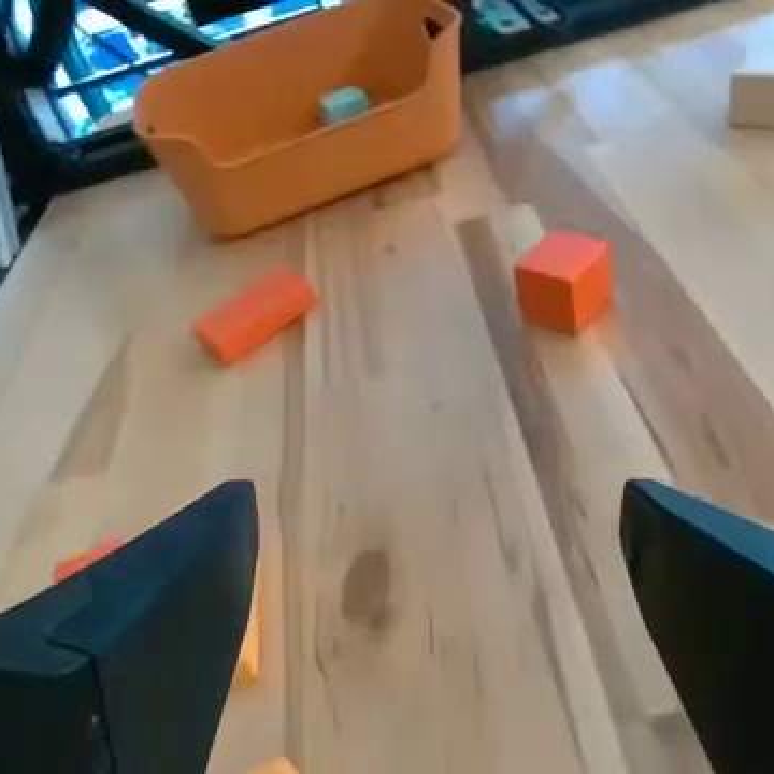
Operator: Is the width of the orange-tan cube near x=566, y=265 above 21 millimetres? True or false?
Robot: True
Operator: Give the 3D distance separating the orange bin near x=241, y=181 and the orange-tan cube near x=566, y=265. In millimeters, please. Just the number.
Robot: 213
